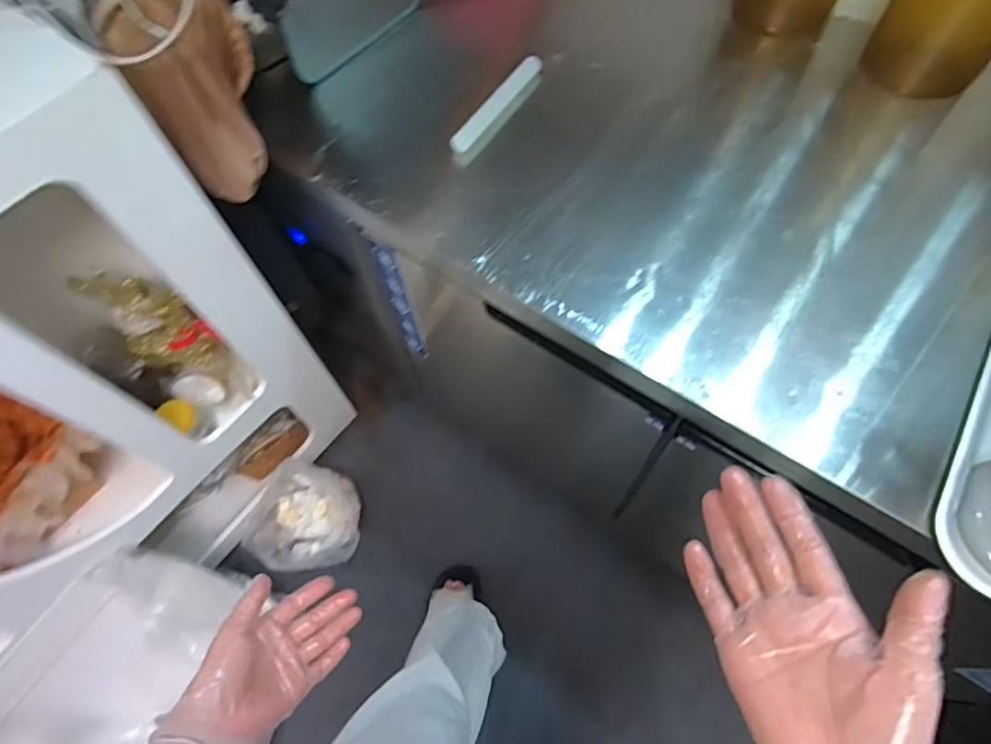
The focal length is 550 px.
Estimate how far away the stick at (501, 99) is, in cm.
85.0
